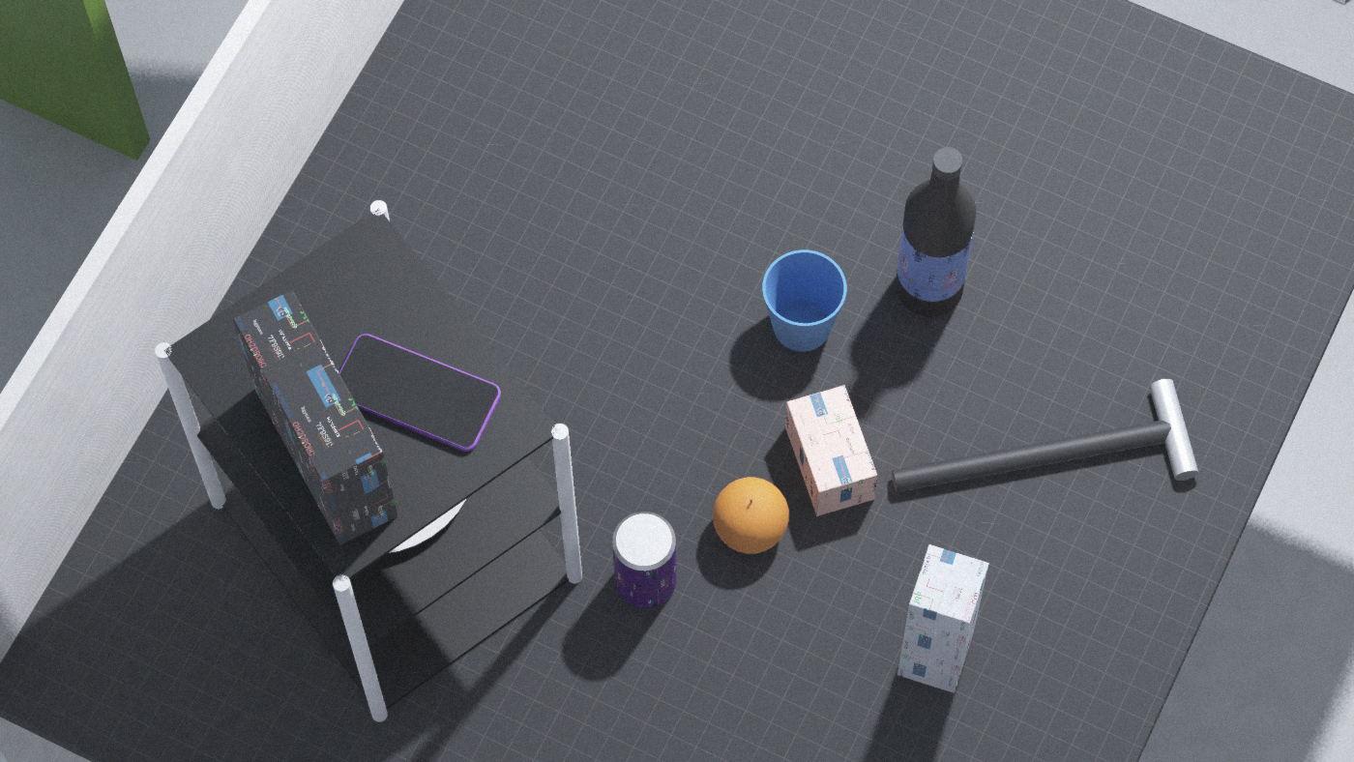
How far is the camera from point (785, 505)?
347.2cm

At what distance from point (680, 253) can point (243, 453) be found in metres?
0.705

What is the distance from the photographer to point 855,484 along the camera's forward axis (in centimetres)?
347.4

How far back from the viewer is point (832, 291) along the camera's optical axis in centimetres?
357.6

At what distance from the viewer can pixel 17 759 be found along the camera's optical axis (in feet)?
11.959

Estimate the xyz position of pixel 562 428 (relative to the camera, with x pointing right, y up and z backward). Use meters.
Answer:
(-0.110, -0.046, -3.136)

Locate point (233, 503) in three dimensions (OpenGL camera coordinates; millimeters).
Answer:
(-480, -132, -3530)

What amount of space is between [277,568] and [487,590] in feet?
0.750

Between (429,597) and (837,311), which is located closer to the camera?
(429,597)

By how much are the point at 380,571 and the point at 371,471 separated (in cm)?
32.7

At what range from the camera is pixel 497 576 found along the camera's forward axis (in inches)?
137.52

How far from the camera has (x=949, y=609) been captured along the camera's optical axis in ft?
10.655

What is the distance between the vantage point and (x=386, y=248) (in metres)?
3.217

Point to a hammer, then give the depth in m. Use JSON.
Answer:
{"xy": [1069, 449], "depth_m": 3.528}

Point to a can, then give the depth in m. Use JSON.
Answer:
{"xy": [644, 559], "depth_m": 3.376}

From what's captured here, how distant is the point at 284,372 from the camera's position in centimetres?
298.7

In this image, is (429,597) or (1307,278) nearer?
(429,597)

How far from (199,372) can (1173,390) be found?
3.543ft
